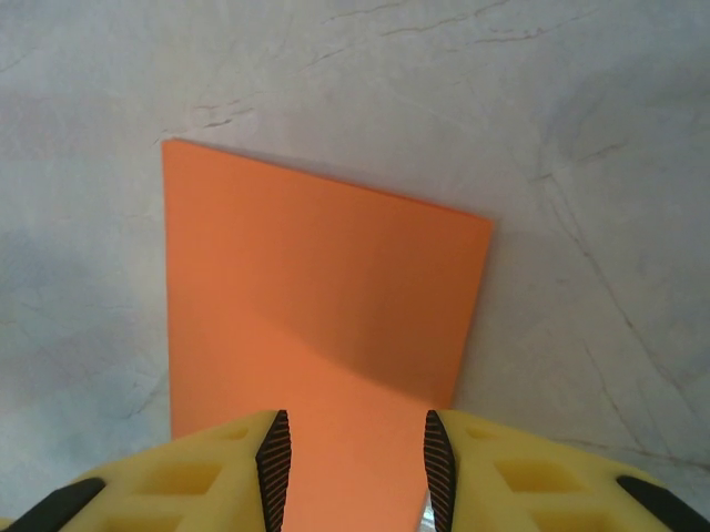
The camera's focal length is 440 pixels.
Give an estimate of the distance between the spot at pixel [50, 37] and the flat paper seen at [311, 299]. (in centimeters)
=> About 12.3 centimeters
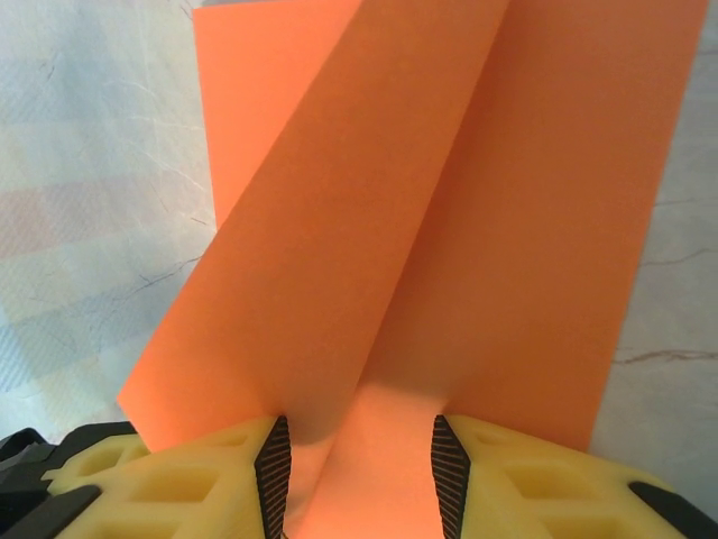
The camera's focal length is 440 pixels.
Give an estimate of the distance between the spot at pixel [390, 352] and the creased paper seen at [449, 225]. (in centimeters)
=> About 2.9 centimeters
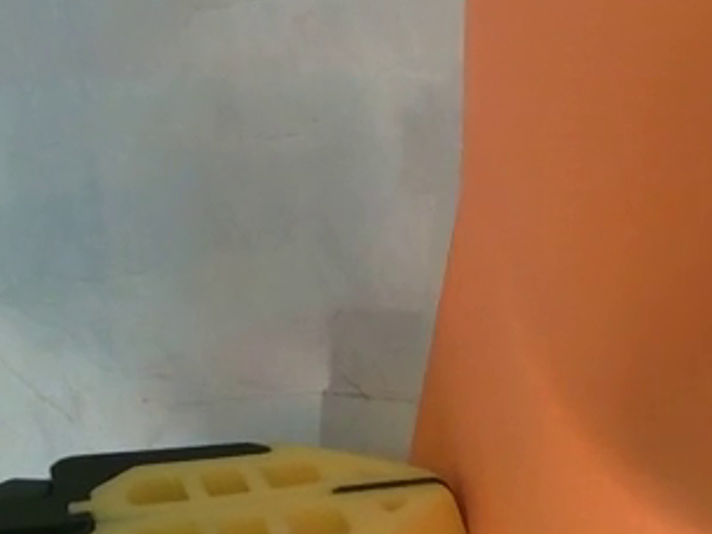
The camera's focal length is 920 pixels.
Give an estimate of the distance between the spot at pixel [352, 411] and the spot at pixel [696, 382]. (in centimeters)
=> About 7.8 centimeters
